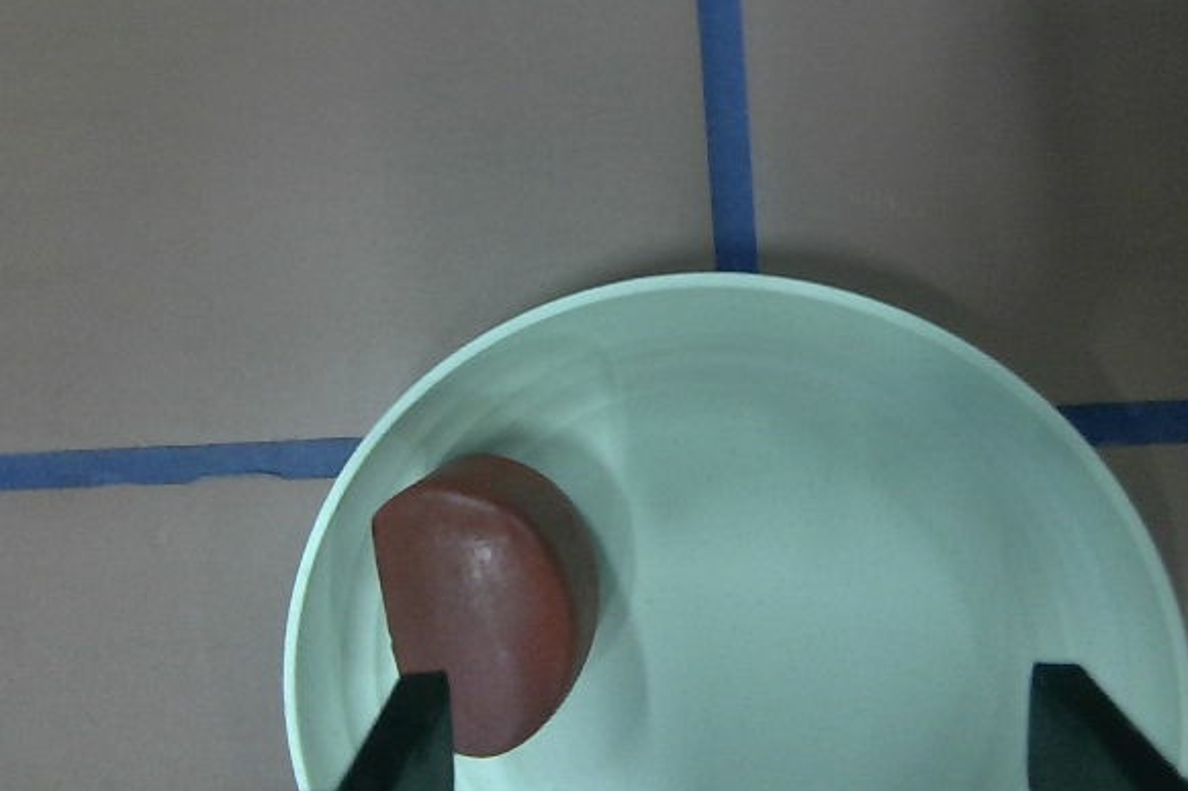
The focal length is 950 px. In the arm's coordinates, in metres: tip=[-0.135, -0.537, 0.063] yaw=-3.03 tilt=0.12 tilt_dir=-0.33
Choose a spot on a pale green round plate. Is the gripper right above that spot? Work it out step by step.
Pale green round plate: pixel (851, 526)
Spot straight below the gripper: (744, 578)
Offset right in the image ≈ 0.025 m
Offset up in the image ≈ 0.012 m
Image right, in the arm's axes = (cos(yaw), sin(yaw)) = (cos(-3.03), sin(-3.03)) = (-0.994, -0.111)
Image up, in the arm's axes = (-sin(yaw), cos(yaw)) = (0.111, -0.994)
Move = offset right * image right + offset up * image up = 0.025 * (-0.994, -0.111) + 0.012 * (0.111, -0.994) = (-0.024, -0.015) m
New position = tip + move = (-0.135, -0.537) + (-0.024, -0.015) = (-0.159, -0.552) m
Length of the move = sqrt((-0.024)^2 + (-0.015)^2) = 0.028 m
Lined up (within 0.02 m)? 0.028 >= 0.02, so no
